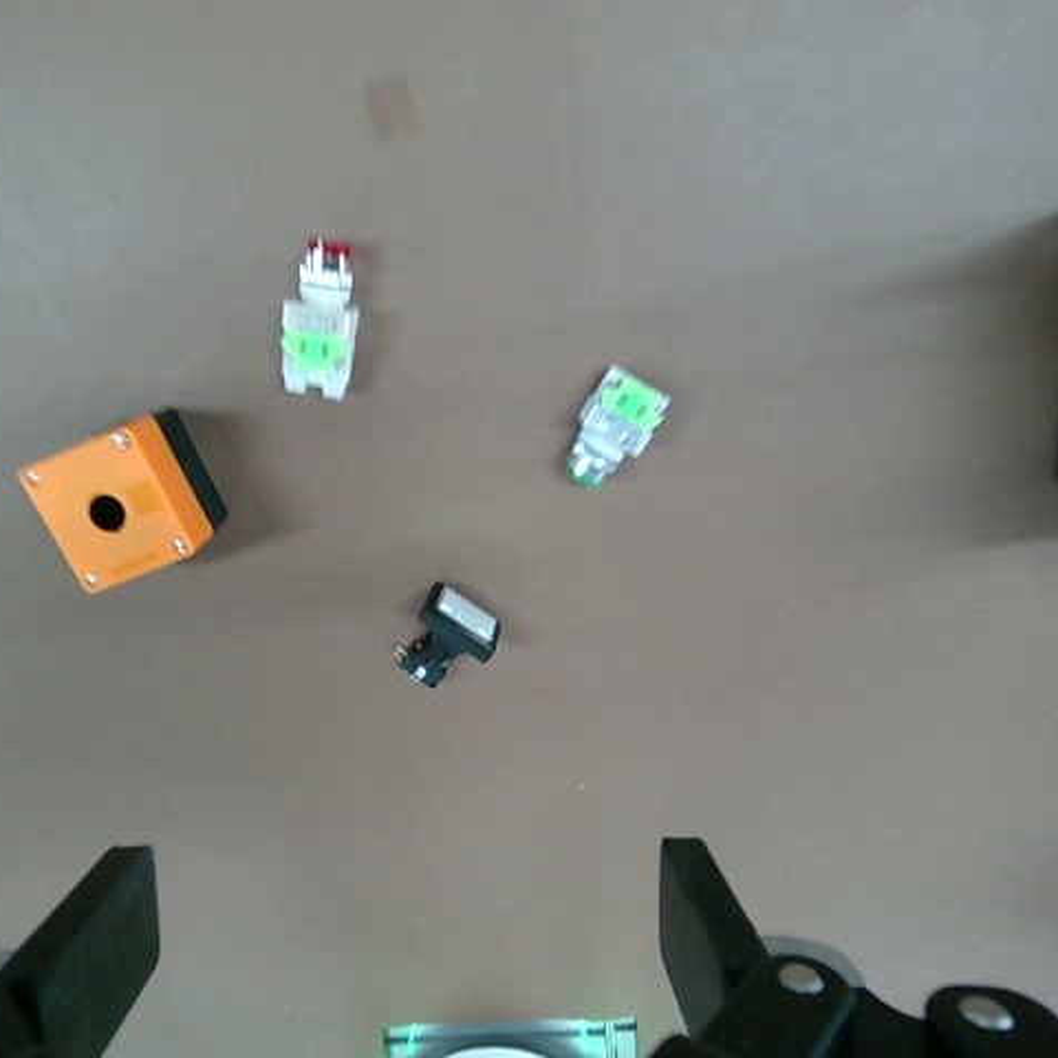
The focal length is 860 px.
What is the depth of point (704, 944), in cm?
12.0
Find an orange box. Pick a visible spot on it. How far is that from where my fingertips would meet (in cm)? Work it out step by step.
Where the fingertips would meet: pixel (414, 861), depth ≈ 16.4 cm
Orange box: pixel (131, 505), depth ≈ 46.1 cm
Ahead = object depth − fingertip depth = 46.1 − 16.4 = 29.7 cm
Right of the fingertips ≈ -17.1 cm
Down from the fingertips ≈ -8.0 cm
Total distance = √(ahead² + right² + down²) = √(29.7² + (-17.1)² + (-8.0)²) = 35.2 cm
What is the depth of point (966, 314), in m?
0.47
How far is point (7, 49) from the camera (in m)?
0.45
